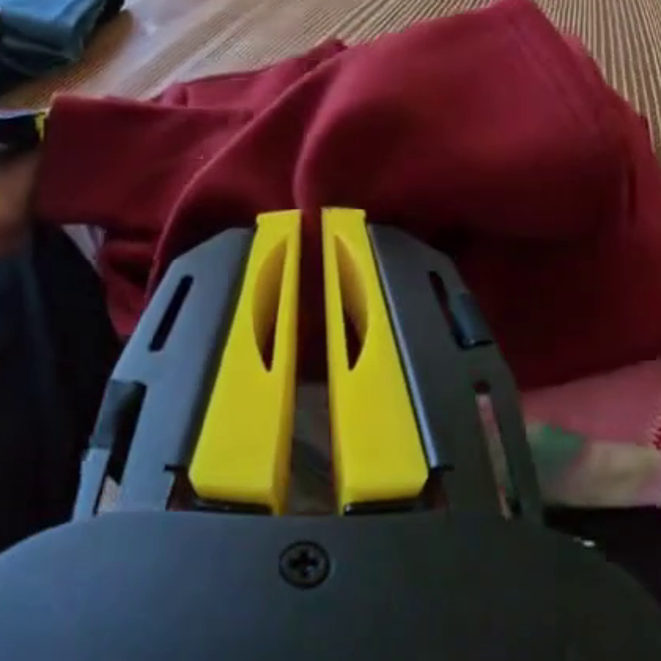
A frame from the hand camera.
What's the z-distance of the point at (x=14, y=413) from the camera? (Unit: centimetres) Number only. 35.0
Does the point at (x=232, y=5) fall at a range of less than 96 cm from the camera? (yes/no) Yes.
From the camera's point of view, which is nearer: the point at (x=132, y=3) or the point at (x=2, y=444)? point at (x=2, y=444)
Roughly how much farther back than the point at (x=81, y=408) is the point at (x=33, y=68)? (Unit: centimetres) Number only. 10.7
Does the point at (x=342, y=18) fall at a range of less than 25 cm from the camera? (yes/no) No.
